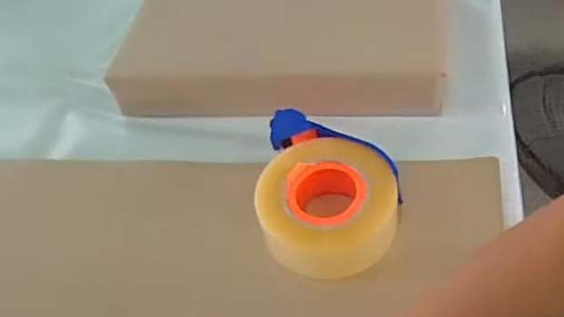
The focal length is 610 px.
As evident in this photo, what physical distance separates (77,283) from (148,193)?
0.358 feet

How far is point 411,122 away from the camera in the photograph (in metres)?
0.668

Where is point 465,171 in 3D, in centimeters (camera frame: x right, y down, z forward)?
(18.2, 1.3, 60.3)

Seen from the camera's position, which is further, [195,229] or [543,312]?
[195,229]

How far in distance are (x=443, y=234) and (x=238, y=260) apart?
0.643 feet

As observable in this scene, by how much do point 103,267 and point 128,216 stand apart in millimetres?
55

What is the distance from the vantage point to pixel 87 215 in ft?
2.015

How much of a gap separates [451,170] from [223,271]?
0.246 metres

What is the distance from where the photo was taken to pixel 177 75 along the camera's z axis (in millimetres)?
682

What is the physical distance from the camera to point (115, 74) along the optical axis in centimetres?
68.9

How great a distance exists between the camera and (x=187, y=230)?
590 mm

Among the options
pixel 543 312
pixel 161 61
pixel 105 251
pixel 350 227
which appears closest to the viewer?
pixel 543 312

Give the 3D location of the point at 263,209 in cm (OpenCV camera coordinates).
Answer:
(-1.7, 4.7, 55.7)

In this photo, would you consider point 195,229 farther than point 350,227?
Yes

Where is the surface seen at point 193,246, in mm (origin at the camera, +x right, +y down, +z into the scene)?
(-84, 84, 582)

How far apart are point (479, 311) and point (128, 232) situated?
1.170 ft

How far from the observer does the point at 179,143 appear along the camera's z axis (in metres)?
0.707

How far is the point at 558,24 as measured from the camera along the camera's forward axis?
1692 mm

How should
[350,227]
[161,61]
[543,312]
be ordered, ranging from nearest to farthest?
[543,312] → [350,227] → [161,61]

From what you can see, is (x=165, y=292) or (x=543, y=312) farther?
(x=165, y=292)

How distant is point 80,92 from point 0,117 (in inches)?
4.48

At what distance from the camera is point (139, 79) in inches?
27.27

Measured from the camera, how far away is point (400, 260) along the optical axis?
56.6cm
